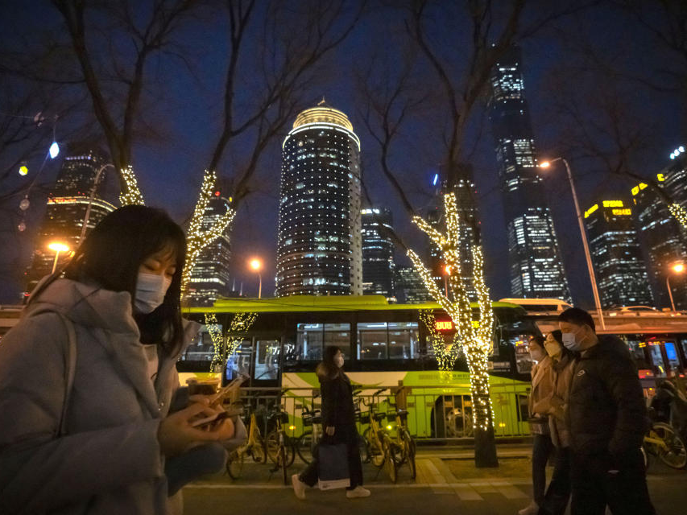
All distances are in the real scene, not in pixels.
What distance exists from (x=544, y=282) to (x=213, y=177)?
275 ft

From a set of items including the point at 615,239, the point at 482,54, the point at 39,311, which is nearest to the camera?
the point at 39,311

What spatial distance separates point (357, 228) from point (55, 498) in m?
12.7

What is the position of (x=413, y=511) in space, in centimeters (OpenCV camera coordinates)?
(88, 318, 455)

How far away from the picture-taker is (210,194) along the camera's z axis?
25.3 feet

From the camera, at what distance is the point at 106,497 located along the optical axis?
1.00 meters

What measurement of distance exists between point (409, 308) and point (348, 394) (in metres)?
5.60

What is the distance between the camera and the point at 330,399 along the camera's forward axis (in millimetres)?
5084

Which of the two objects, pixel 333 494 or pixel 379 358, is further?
pixel 379 358

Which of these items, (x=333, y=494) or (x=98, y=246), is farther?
(x=333, y=494)

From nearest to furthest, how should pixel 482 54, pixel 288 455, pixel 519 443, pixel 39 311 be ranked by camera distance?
pixel 39 311 < pixel 288 455 < pixel 482 54 < pixel 519 443

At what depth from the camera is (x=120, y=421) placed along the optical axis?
1.04 m

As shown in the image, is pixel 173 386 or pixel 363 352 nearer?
pixel 173 386

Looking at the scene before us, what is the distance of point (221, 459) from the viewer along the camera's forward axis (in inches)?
52.3

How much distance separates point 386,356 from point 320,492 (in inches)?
201

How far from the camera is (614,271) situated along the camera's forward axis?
62.3 meters

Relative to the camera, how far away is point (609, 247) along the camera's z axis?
2114 inches

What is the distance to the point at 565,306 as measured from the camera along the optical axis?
15.1 metres

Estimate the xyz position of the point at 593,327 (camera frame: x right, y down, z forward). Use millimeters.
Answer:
(2228, 620, 3254)

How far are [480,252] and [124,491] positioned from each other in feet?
27.2

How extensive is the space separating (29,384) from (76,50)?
7498 millimetres

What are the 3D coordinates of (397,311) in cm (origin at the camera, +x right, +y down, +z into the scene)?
(156, 157, 1048)

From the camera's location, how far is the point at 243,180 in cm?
805
